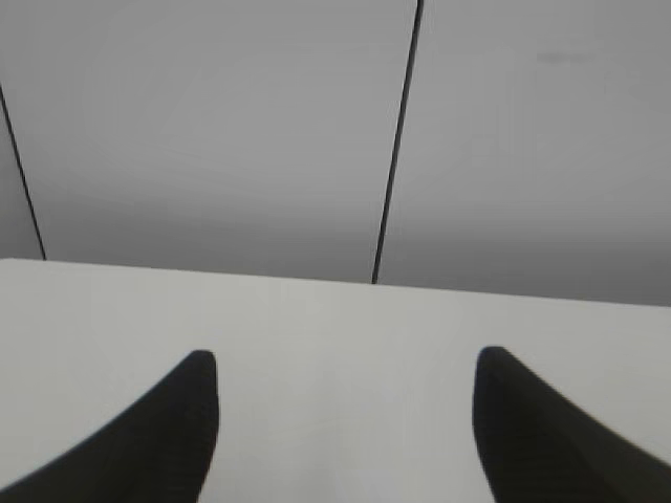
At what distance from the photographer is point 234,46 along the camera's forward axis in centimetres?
55.4

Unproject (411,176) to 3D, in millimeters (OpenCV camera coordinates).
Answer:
(88, -67, 598)

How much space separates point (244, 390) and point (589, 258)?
0.463 metres

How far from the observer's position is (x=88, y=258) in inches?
28.64

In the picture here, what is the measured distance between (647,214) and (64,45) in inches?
26.98

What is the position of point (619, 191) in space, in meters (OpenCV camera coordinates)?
(0.321, -0.049, 0.589)

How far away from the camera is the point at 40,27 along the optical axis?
0.562 m

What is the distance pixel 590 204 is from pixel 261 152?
38.9 centimetres

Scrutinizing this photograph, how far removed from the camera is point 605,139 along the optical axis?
55.8 cm

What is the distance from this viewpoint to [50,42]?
569 mm

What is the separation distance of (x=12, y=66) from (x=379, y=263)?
492mm

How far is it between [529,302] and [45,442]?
432 mm

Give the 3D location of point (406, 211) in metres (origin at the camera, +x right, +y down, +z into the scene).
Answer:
(0.086, -0.028, 0.624)

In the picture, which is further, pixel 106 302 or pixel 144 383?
pixel 106 302

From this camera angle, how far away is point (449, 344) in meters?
0.461

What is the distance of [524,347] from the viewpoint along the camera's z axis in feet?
1.531

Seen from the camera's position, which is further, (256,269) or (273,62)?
(256,269)

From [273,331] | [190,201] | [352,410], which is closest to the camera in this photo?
[352,410]

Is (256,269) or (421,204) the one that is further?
(256,269)

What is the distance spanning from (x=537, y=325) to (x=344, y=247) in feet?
0.869

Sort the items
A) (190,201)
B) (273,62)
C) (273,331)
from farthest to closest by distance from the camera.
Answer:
(190,201) > (273,62) > (273,331)

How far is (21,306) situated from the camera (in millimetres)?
455

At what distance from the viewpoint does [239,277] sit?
1.694 feet
